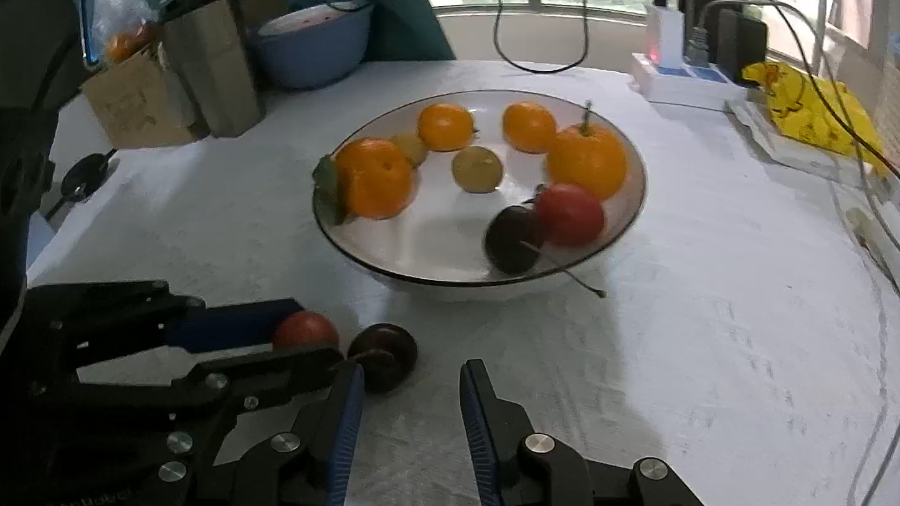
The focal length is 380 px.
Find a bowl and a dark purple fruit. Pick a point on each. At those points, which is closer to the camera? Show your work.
Bowl: pixel (310, 46), depth ≈ 34.3 cm
Dark purple fruit: pixel (514, 226), depth ≈ 15.4 cm
Depths: 15.4 < 34.3
Answer: dark purple fruit
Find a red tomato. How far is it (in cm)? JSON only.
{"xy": [570, 212], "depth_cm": 15.6}
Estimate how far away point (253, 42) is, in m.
0.327
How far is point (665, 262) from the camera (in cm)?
15.7
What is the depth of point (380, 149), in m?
0.193
